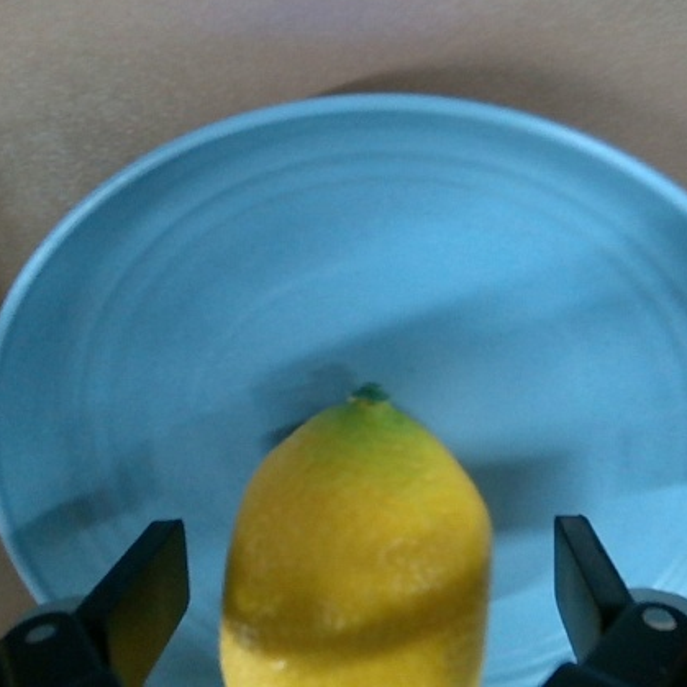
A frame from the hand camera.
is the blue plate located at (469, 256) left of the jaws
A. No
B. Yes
A. No
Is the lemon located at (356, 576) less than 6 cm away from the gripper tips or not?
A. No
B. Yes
B. Yes
